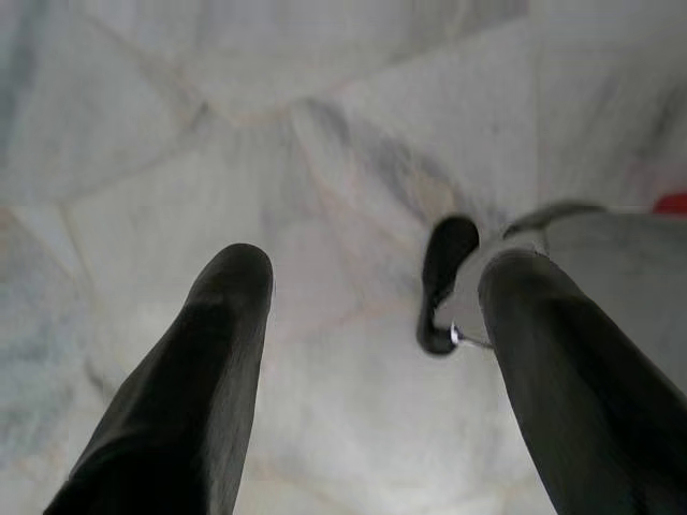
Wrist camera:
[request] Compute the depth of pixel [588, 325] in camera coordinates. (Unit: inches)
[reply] 2.7
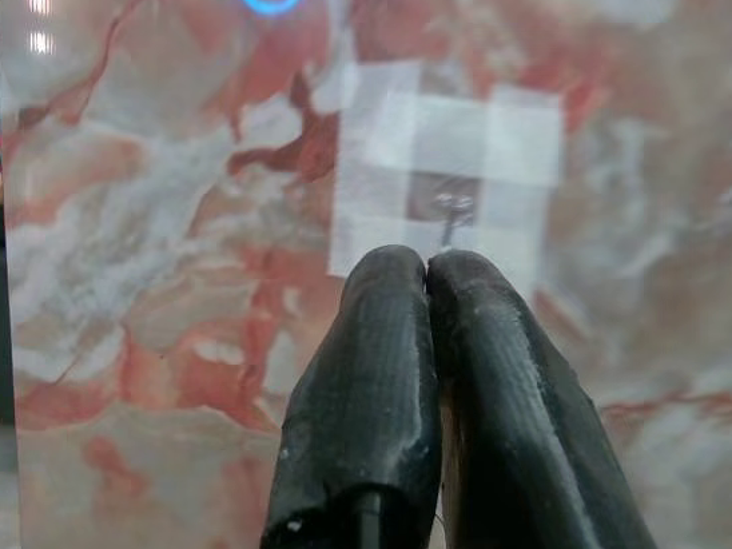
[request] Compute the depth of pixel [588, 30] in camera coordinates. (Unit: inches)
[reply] 9.2
